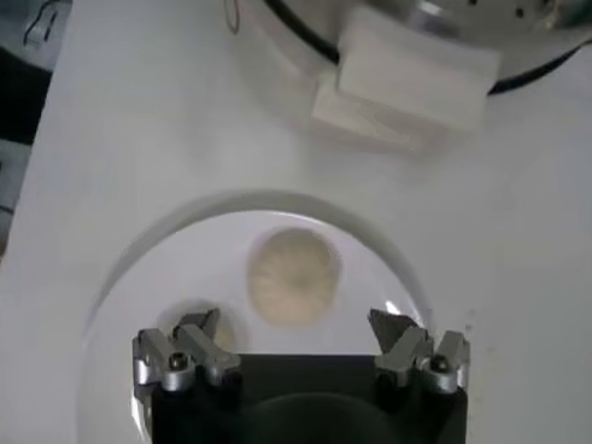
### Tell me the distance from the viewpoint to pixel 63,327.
33.6 centimeters

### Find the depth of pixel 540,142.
43.3 centimeters

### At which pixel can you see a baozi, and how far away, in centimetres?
296,276, 36.0 centimeters

